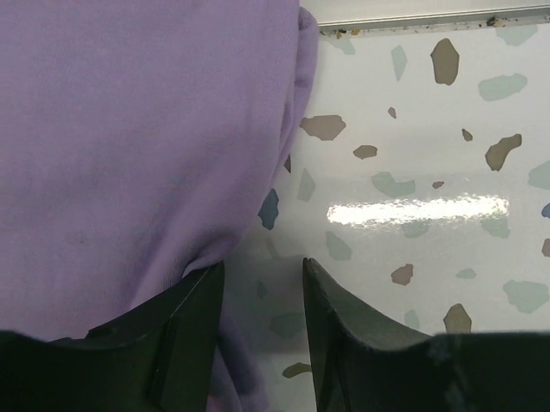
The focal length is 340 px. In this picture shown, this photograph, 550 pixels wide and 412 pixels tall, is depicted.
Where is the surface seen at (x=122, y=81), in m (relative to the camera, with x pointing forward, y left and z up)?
(0.147, 0.070, 0.056)

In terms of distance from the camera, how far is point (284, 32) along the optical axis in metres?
0.138

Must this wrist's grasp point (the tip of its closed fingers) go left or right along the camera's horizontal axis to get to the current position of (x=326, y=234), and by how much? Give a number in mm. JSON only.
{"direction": "right", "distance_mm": 29}

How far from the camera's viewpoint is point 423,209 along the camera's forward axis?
150 millimetres

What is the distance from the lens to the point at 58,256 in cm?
15.0

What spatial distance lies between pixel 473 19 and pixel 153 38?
0.468 feet

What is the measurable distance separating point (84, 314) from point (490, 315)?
183mm

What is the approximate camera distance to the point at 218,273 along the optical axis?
130 mm

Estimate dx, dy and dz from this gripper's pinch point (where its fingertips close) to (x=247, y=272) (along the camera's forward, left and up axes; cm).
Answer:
(0.6, 0.7, -0.5)

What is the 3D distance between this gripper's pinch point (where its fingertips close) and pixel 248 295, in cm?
1.8

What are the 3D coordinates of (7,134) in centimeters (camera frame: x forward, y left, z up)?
(14.9, 12.3, 3.4)

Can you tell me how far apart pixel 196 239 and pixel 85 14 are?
4.40 inches

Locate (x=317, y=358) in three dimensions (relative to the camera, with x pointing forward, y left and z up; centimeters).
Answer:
(9.5, -1.1, -4.3)

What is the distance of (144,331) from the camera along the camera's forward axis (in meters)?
0.071

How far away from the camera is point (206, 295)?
0.109 m

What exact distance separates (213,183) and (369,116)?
76 millimetres

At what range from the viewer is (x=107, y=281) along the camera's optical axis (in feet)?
0.489

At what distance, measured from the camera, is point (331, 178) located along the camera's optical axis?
0.152 metres

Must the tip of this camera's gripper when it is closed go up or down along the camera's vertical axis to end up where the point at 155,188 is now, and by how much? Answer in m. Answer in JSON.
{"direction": "up", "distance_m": 0.033}

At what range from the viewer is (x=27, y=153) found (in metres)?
0.149

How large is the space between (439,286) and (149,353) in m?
0.130

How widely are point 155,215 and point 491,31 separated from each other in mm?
170
